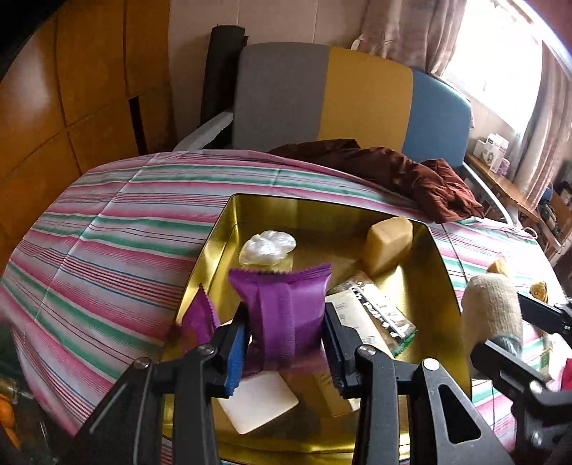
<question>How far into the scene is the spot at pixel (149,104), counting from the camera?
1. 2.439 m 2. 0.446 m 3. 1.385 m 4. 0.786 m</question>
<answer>4.</answer>
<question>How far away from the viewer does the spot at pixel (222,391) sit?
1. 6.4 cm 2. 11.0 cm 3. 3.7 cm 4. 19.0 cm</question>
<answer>1.</answer>
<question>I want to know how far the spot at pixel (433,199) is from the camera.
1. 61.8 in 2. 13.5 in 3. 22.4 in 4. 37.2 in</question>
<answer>2.</answer>
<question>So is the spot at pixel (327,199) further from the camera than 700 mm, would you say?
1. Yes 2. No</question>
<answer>2.</answer>
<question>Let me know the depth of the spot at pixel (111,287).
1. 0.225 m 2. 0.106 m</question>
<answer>1.</answer>
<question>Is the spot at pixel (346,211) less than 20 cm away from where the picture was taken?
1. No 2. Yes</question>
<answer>1.</answer>
